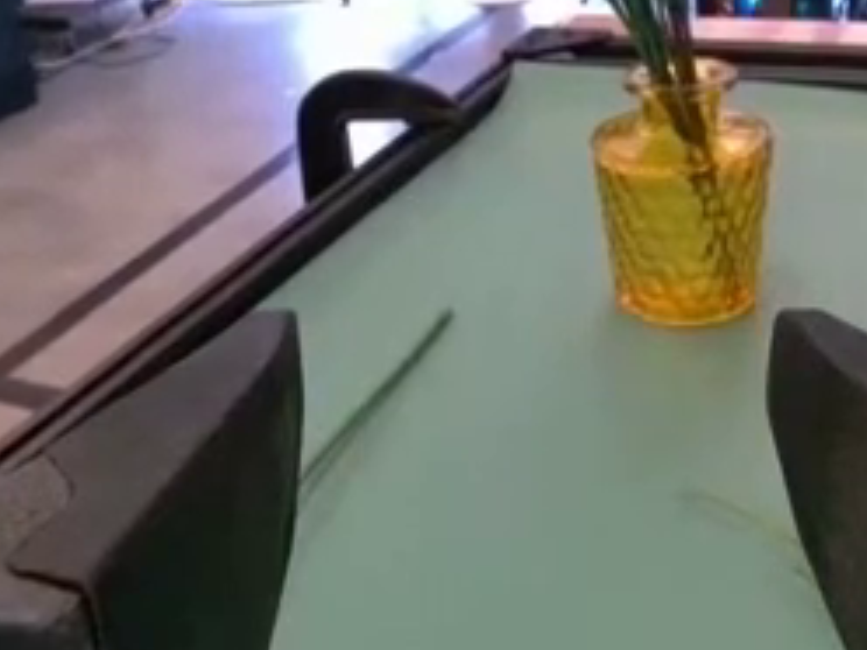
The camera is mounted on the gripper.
[request] 5 cm wide hole, the yellow vase at (x=679, y=155) pass or not
Return a boolean.
[reply] False
[request] Guess the length of the yellow vase at (x=679, y=155).
[reply] 9.7 cm
